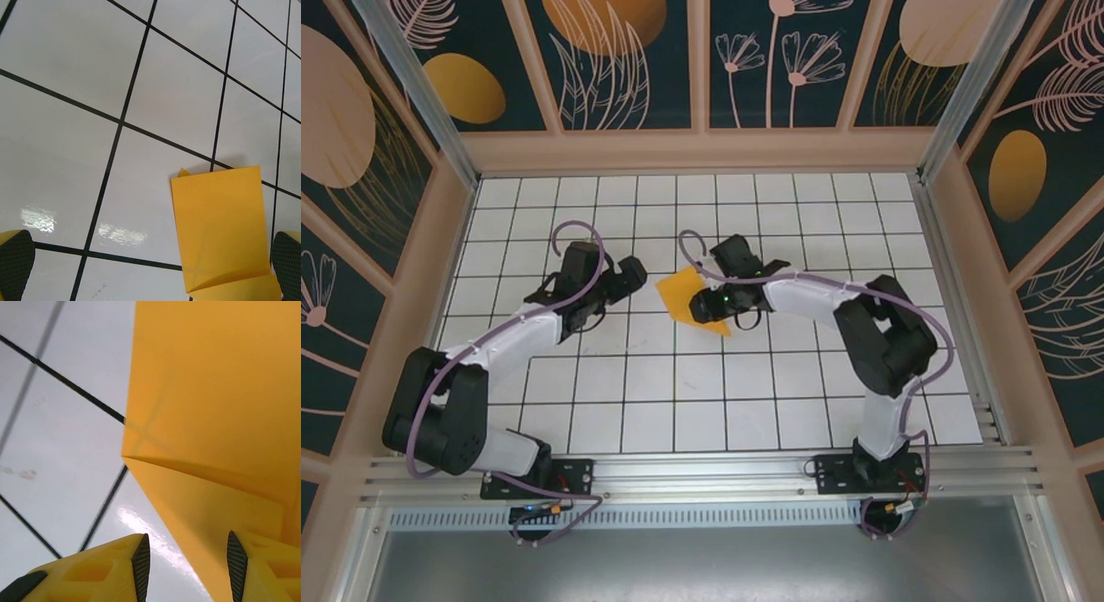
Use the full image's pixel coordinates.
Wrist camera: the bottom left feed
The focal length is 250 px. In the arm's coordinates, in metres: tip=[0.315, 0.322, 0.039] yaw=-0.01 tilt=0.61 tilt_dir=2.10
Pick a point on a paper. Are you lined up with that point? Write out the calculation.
Paper: pixel (221, 396)
Where the gripper would land if lowered straight down: (208, 527)
Gap right in the picture ≈ 0.008 m
Gap up in the picture ≈ 0.064 m
Picture right, in the arm's axes = (cos(yaw), sin(yaw)) = (cos(-0.01), sin(-0.01)) = (1.000, -0.010)
Picture up, in the arm's axes = (-sin(yaw), cos(yaw)) = (0.010, 1.000)
Move = gap right × picture right + gap up × picture up = 0.008 × (1.000, -0.010) + 0.064 × (0.010, 1.000) = (0.009, 0.064) m
Target = tip + move = (0.315, 0.322) + (0.009, 0.064) = (0.324, 0.386) m
Length of the move = √(0.009² + 0.064²) = 0.065 m
Lined up (within 0.02 m)? 0.065 ≥ 0.02, so no
